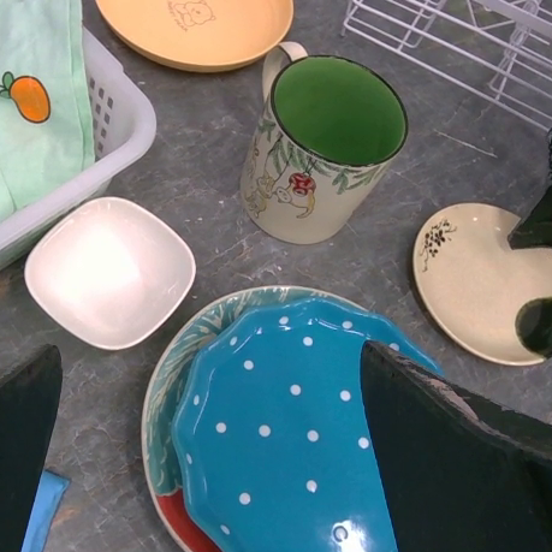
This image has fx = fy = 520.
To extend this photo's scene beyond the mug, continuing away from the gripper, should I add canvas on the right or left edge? Right
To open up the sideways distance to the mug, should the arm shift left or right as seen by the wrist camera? Left
